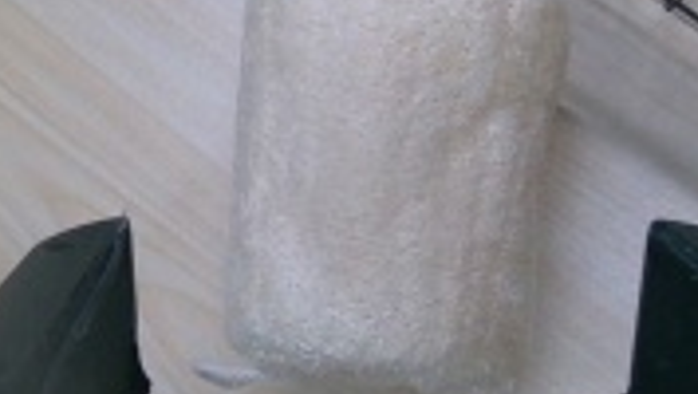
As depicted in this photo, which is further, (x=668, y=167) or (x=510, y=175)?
(x=668, y=167)

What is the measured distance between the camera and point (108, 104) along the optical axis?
0.791ft

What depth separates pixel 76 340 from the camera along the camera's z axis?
8.0 cm

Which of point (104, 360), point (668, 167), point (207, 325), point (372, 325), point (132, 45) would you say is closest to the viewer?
point (104, 360)

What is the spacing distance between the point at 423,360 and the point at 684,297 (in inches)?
2.24

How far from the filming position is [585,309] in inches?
7.49

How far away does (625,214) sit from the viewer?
0.635 feet

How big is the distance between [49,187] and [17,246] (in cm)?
1.9

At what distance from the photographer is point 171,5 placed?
245 millimetres

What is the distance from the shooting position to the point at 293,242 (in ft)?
0.485

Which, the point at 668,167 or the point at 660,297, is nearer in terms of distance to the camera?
the point at 660,297

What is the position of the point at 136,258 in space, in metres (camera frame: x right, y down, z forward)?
(-0.057, 0.016, 0.225)

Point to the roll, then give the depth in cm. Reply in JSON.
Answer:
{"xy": [392, 175], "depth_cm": 14.6}

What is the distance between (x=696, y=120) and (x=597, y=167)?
0.024 m

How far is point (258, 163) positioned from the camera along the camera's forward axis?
15.6 cm

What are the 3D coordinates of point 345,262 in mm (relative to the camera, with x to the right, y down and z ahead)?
(-1, 11, 144)

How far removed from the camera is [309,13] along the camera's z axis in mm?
155

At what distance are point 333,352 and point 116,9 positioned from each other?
0.488ft
